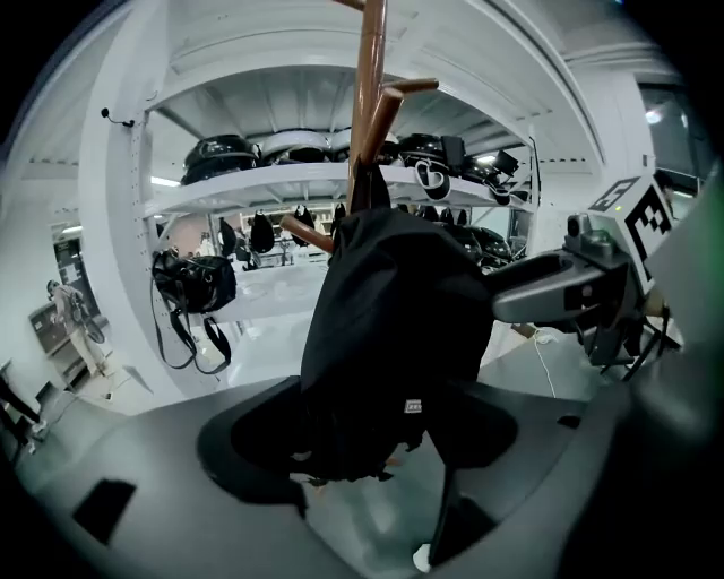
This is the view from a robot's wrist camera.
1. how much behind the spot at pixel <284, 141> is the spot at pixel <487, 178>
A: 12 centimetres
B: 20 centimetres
B
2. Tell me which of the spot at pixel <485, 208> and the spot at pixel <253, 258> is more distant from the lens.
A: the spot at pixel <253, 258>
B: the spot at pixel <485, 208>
A
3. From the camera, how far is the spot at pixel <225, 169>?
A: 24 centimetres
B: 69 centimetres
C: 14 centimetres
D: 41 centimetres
D
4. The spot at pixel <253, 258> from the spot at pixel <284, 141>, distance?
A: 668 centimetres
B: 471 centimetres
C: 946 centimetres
B
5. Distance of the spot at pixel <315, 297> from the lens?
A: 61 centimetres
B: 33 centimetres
A
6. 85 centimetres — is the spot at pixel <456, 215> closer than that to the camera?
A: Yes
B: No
B
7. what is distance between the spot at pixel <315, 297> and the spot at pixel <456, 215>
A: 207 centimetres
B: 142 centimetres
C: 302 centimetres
B
